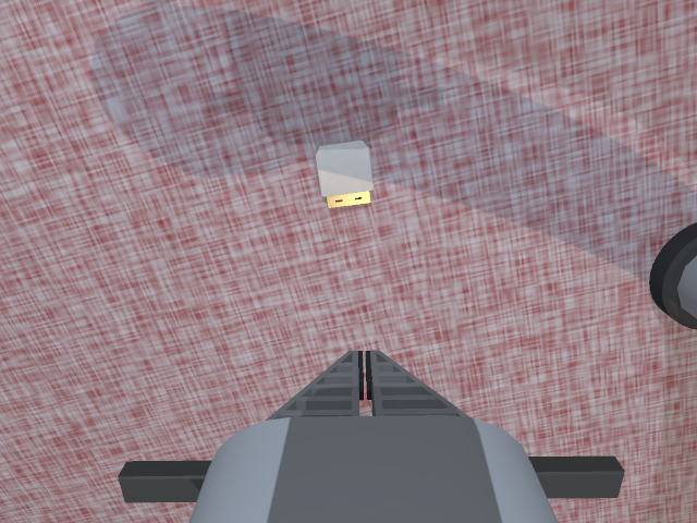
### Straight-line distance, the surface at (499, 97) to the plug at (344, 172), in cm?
12.0

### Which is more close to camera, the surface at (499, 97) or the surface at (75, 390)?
surface at (499, 97)

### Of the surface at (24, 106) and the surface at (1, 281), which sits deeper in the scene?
surface at (1, 281)

